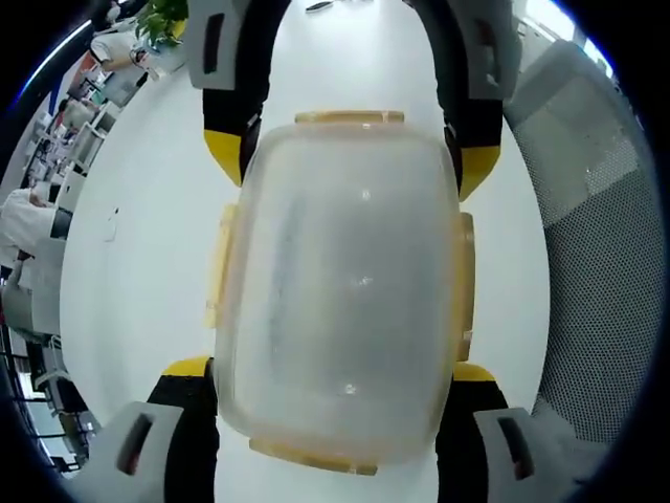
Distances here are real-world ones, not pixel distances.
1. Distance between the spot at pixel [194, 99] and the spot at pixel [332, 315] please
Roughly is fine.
approx. 45 centimetres
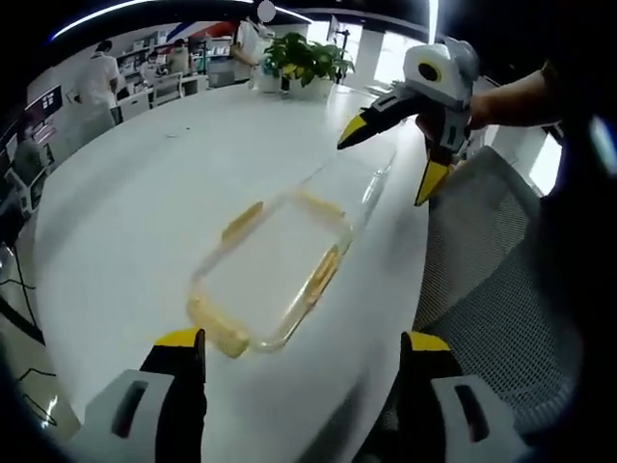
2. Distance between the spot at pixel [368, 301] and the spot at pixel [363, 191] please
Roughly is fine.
approx. 19 centimetres
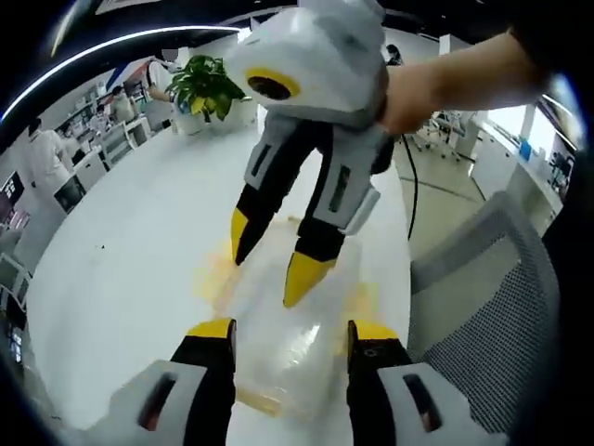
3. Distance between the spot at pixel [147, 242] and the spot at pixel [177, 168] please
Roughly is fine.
approx. 28 centimetres
